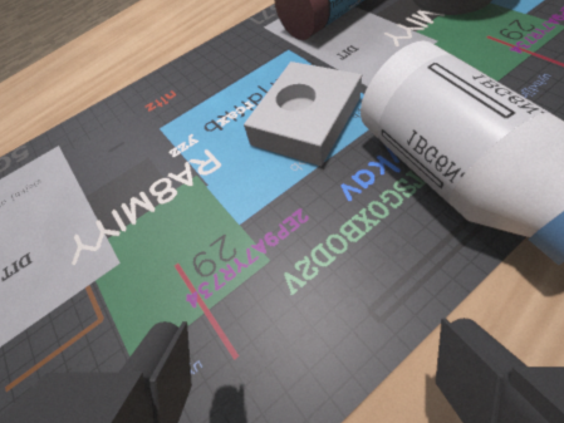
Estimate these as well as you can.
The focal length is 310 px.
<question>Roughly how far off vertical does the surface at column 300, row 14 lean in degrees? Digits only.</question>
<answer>0</answer>
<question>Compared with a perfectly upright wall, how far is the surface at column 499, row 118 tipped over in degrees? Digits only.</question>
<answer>76</answer>
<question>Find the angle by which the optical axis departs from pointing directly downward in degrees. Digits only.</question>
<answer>33</answer>
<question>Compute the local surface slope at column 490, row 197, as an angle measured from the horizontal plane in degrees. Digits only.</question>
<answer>73</answer>
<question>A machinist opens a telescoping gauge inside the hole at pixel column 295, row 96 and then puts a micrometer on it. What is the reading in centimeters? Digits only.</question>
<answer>2.5</answer>
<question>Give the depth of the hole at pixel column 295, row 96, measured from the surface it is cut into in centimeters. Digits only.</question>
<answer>1.0</answer>
